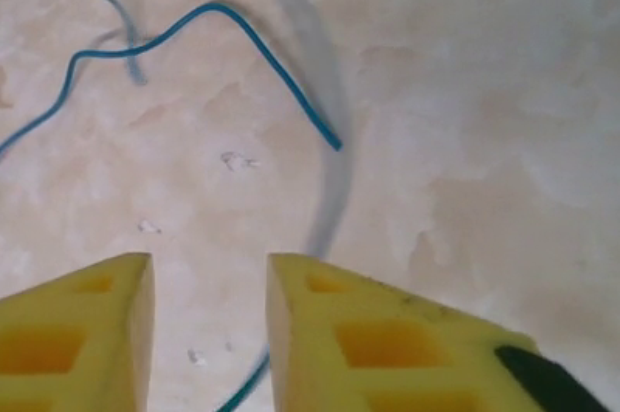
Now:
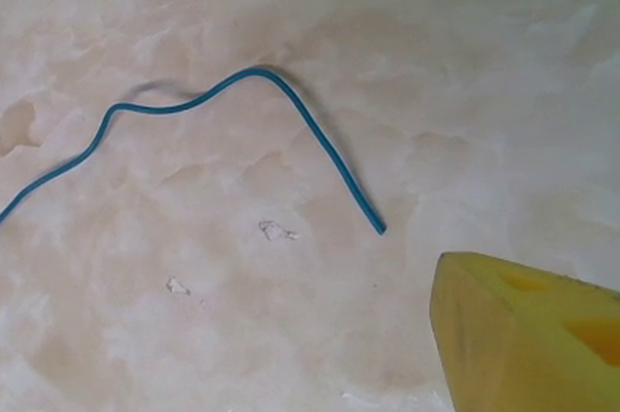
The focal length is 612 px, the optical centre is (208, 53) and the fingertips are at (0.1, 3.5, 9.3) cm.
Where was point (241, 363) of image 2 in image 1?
[212, 294]
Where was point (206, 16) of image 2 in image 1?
out of view
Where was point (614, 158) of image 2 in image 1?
[555, 49]
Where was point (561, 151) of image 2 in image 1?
[504, 48]
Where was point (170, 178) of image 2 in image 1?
[136, 122]
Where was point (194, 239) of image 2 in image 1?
[162, 179]
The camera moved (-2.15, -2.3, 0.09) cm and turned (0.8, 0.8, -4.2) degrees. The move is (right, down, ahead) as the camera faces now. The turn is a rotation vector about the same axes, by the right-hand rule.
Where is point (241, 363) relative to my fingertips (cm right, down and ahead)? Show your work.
Match in image 1: (212, 294)
Lens distortion: small
Corrected for the turn = (212, 294) rotated by (-0.8, -0.8, 4.2) degrees = (185, 303)
Shift in y = 303 - 363 = -60 px
Pixels from centre = 303 - 53 = 250 px
Depth = (focal length × move down - pixels from centre × move ahead) / shift = (612 × (-2.3) - 250 × 0.09) / (-60) = (-1407.6 - 22.5) / (-60) = -1430.1 / (-60) = 23.8 cm
Right of the camera = (x - centre x) × depth / focal length = (241 - 208) × 23.8 / 612 = 1.3 cm
Down from the camera = (y - centre y) × depth / focal length = (363 - 53) × 23.8 / 612 = 12.1 cm
From the fingertips = (right, down, depth) - fingertips = (1.3, 12.1, 23.8) - (0.1, 3.5, 9.3) = (1.2, 8.6, 14.5) cm
Between the fingers? no
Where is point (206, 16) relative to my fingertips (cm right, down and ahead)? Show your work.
Match in image 1: out of view, so can't triangulate
Depth ≈ 27.3 cm
Right of the camera = (x - centre x) × depth / focal length = (206 - 208) × 27.3 / 612 = -0.1 cm
Down from the camera = (y - centre y) × depth / focal length = (16 - 53) × 27.3 / 612 = -1.7 cm
From the fingertips = (right, down, depth) - fingertips = (-0.1, -1.7, 27.3) - (0.1, 3.5, 9.3) = (-0.2, -5.2, 18.0) cm
Between the fingers? no
